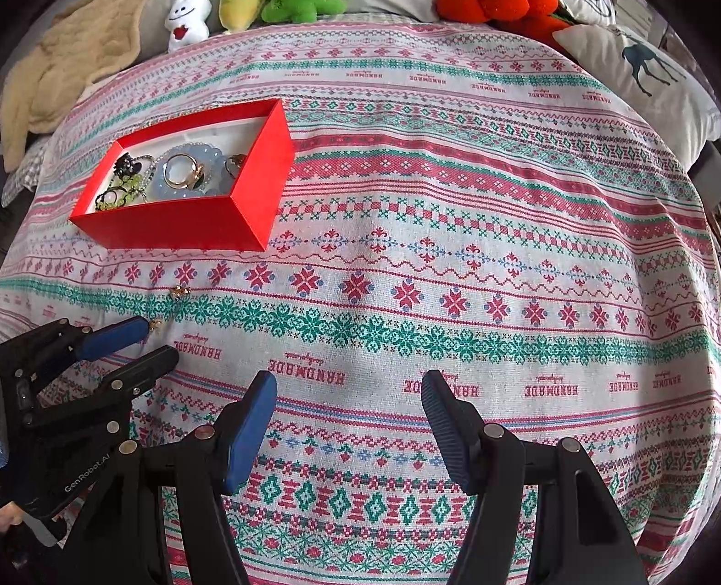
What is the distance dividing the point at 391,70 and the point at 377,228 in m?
0.227

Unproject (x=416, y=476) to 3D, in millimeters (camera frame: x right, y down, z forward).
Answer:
(29, 92, 119)

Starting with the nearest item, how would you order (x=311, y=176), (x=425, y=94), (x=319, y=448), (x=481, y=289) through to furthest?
(x=319, y=448) < (x=481, y=289) < (x=311, y=176) < (x=425, y=94)

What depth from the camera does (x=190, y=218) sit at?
13.8 centimetres

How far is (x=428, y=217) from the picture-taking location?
0.172 metres

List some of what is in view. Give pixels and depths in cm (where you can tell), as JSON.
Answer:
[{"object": "white cloth", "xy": [451, 214], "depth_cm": 17.5}, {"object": "deer-print pillow", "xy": [643, 63]}]

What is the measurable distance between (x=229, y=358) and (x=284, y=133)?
0.152 metres

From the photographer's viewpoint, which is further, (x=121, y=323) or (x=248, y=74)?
(x=248, y=74)

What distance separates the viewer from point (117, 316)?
152 mm

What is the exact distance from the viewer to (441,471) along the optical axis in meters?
0.120

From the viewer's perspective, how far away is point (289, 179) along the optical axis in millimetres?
197

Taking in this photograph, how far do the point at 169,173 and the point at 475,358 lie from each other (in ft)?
0.767

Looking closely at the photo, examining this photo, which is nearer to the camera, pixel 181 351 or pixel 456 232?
pixel 181 351

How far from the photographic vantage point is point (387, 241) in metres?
0.164

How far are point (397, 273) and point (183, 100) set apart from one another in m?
0.369

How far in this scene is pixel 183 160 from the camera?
15.9 cm

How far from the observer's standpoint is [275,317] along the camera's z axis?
0.150m

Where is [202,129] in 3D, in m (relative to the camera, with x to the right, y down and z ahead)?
(-0.120, -0.127, 0.166)
